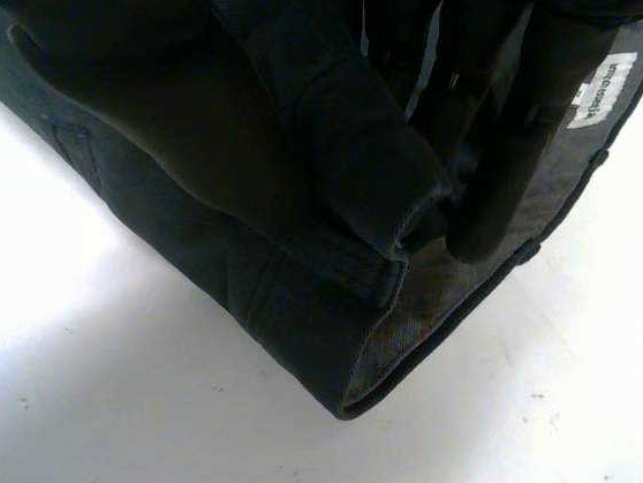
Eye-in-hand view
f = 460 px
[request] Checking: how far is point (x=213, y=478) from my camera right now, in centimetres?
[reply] 13.0 centimetres, roughly.
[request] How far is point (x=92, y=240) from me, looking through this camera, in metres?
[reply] 0.150 metres, roughly.
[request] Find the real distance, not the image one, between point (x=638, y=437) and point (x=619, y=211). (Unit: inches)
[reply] Around 5.3 inches, point to point.
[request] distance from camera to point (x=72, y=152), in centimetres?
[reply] Approximately 14.7 centimetres.
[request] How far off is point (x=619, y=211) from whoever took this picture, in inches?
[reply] Depth: 10.4 inches.
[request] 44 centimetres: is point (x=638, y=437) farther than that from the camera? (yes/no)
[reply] no
